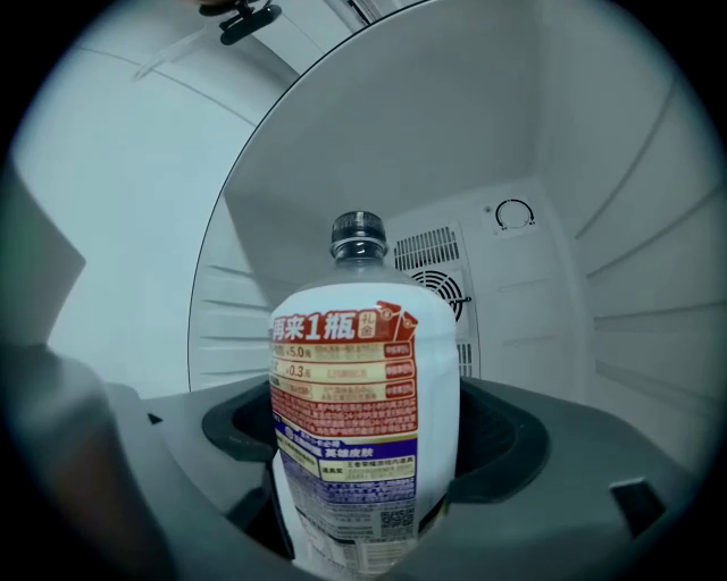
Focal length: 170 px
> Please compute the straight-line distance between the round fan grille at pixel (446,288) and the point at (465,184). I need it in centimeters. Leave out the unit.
13.6
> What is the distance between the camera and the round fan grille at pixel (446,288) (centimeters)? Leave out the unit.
19.3
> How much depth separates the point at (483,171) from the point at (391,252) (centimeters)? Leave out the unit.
9.6
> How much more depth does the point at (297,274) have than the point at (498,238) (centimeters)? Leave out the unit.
8.8
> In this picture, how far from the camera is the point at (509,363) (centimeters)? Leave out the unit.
14.4
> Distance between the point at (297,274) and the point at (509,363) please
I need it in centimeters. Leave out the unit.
30.4
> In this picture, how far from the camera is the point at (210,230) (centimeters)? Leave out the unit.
16.0
